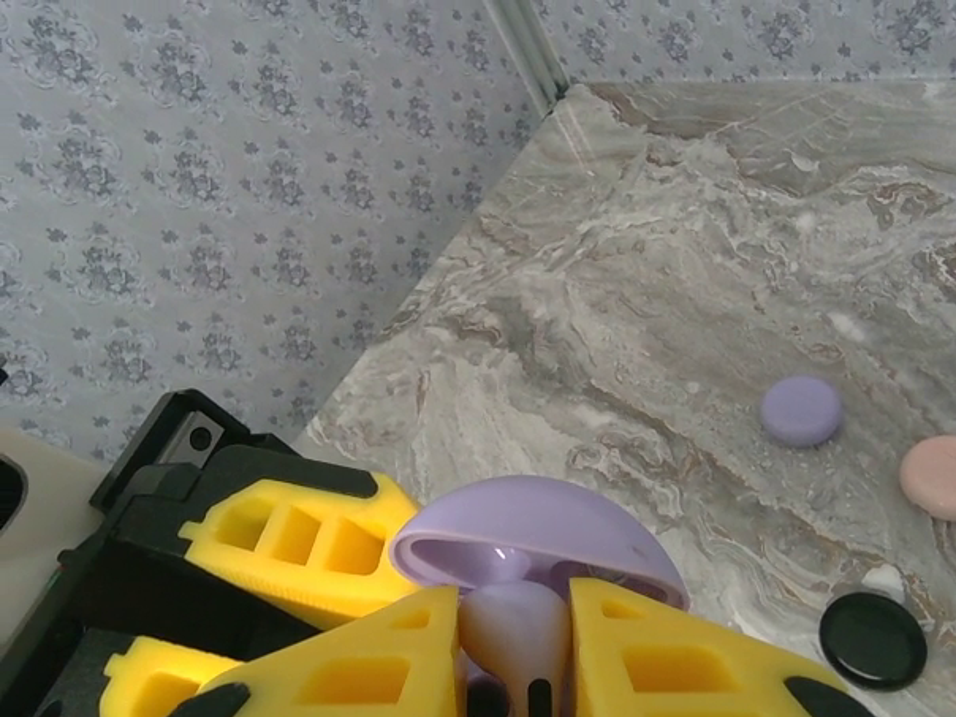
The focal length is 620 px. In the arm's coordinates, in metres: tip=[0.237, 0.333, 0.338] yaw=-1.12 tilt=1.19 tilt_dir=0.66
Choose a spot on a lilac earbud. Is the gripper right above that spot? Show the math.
Lilac earbud: at (512, 624)
Spot straight below the gripper: (516, 614)
Offset right in the picture ≈ 0.006 m
Offset up in the picture ≈ -0.006 m
Picture right, in the arm's axes = (cos(yaw), sin(yaw)) = (cos(-1.12), sin(-1.12)) = (0.436, -0.900)
Picture up, in the arm's axes = (-sin(yaw), cos(yaw)) = (0.900, 0.436)
Move = offset right * picture right + offset up * picture up = 0.006 * (0.436, -0.900) + (-0.006) * (0.900, 0.436) = (-0.003, -0.008) m
Goal = tip + move = (0.237, 0.333) + (-0.003, -0.008) = (0.234, 0.325) m
Distance to move = sqrt((-0.003)^2 + (-0.008)^2) = 0.009 m
Lined up (within 0.02 m)? 0.009 < 0.02, so yes
